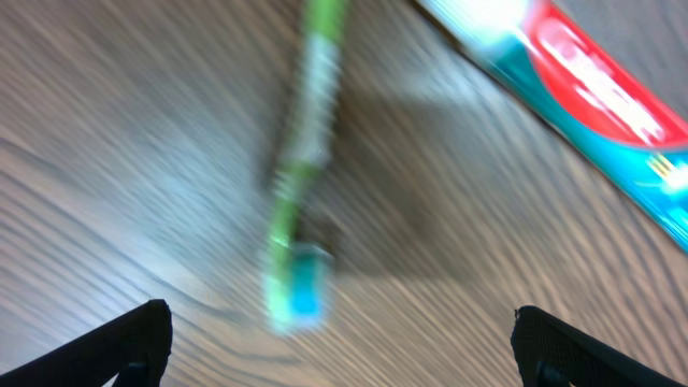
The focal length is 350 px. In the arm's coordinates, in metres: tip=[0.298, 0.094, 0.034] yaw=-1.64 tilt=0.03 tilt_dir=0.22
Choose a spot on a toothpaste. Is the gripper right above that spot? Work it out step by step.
Toothpaste: pixel (524, 42)
Where the gripper would land: (345, 229)
Gap right in the image ≈ 0.046 m
Gap up in the image ≈ 0.068 m
Image right, in the arm's axes = (cos(yaw), sin(yaw)) = (cos(-1.64), sin(-1.64)) = (-0.069, -0.998)
Image up, in the arm's axes = (-sin(yaw), cos(yaw)) = (0.998, -0.069)
Move = gap right × image right + gap up × image up = 0.046 × (-0.069, -0.998) + 0.068 × (0.998, -0.069) = (0.065, -0.051) m
Target = tip + move = (0.298, 0.094) + (0.065, -0.051) = (0.363, 0.043) m
Distance to move = √(0.065² + (-0.051)²) = 0.083 m
Lined up (within 0.02 m)? 0.083 ≥ 0.02, so no
